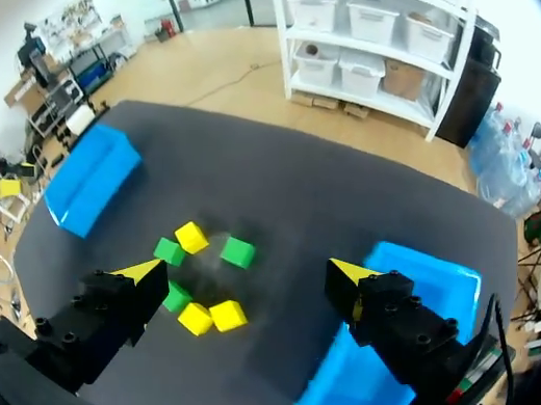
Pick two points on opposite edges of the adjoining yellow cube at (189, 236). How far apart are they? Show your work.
Actual size ≈ 4.1 cm
Edge pixels: (183, 225), (198, 250)
Size in the image = √((198 − 183)² + (250 − 225)²) = 29 px
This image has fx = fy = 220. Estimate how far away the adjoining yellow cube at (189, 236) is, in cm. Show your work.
Distance from the camera = focal length × actual size ÷ size in the image = 220 × 4.1 ÷ 29 = 31.1 cm
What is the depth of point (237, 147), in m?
0.40
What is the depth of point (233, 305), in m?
0.23
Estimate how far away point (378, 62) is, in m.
1.08
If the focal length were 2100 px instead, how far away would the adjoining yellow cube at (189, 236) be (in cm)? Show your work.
Distance from the camera = focal length × actual size ÷ size in the image = 2100 × 4.1 ÷ 29 = 296.9 cm
